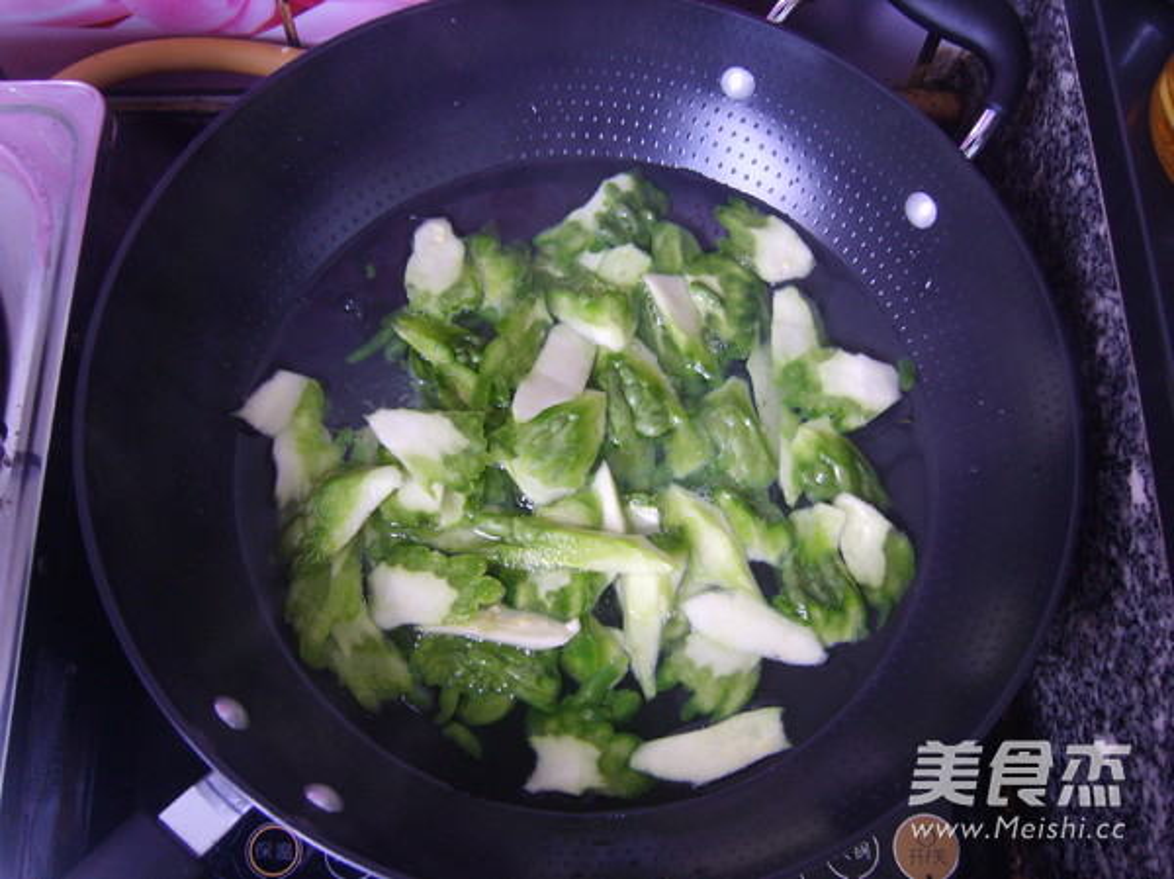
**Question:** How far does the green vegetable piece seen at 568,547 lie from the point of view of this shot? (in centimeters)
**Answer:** 44.0 centimeters.

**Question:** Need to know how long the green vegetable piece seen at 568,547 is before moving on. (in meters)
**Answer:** 0.068 meters.

